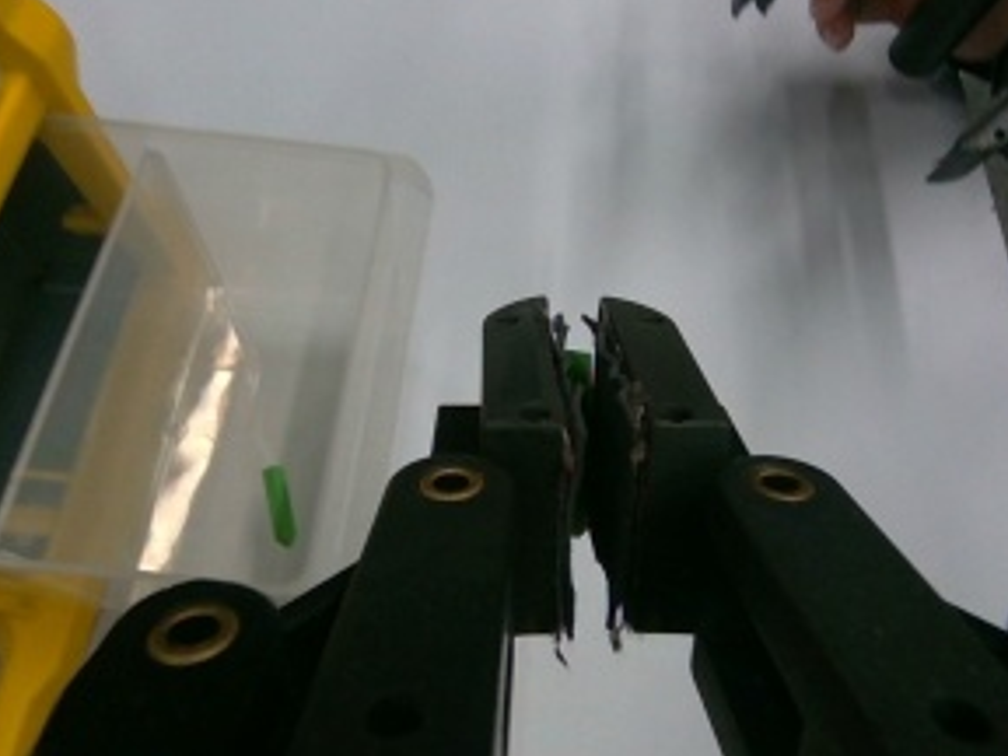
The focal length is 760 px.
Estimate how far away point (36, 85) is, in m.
0.195
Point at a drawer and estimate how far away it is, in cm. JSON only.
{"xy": [337, 271], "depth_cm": 26.3}
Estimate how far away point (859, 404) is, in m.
0.291
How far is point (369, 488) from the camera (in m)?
0.171
